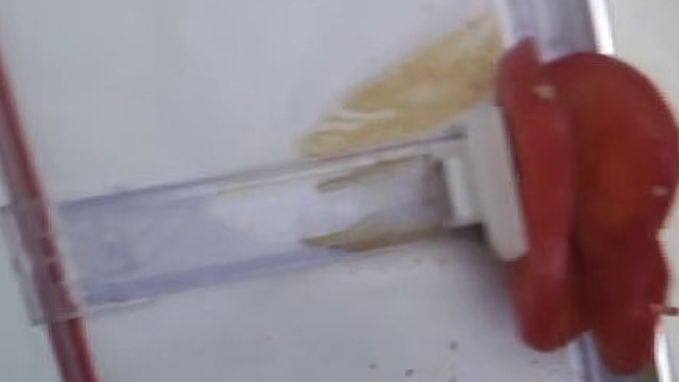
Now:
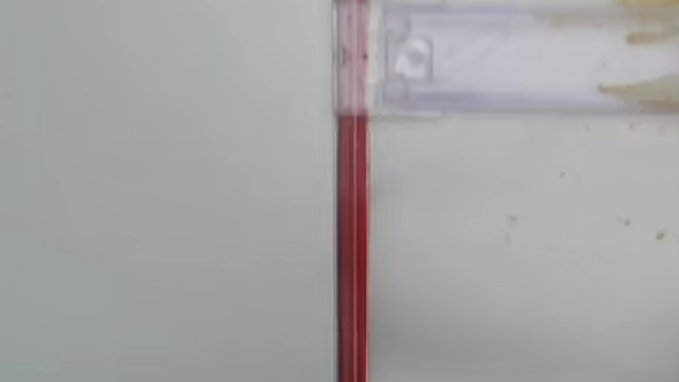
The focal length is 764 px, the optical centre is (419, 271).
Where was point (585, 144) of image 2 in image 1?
[305, 299]
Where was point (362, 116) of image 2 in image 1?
[70, 318]
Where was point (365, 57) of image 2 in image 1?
[55, 259]
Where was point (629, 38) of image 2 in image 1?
[320, 187]
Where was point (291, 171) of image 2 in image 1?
out of view
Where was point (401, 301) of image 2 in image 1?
out of view
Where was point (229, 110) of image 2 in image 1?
out of view
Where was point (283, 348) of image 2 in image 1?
out of view
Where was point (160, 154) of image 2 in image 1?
out of view
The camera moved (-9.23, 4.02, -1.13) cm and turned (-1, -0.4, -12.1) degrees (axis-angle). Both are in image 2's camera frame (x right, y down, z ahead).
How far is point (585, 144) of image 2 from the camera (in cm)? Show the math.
Match in image 1: (305, 299)
Lens distortion: small
With the camera's turn undone = (305, 299) rotated by (1, 0.4, 12.1) degrees = (309, 262)
Shift in x = 309 - 585 = -276 px
Pixels from centre = 309 - 419 = -110 px
Depth = (focal length × move right - pixels from centre × move ahead) / shift = (764 × (-9.23) - (-110) × (-1.13)) / (-276) = (-7051.72 - 124.3) / (-276) = -7176.02 / (-276) = 26.0 cm
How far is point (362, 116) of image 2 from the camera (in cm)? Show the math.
Match in image 1: (70, 318)
Lens distortion: small
With the camera's turn undone = (70, 318) rotated by (1, 0.4, 12.1) degrees = (76, 231)
Shift in x = 76 - 362 = -286 px
Pixels from centre = 76 - 419 = -343 px
Depth = (focal length × move right - pixels from centre × move ahead) / shift = (764 × (-9.23) - (-343) × (-1.13)) / (-286) = (-7051.72 - 387.59) / (-286) = -7439.31 / (-286) = 26.0 cm
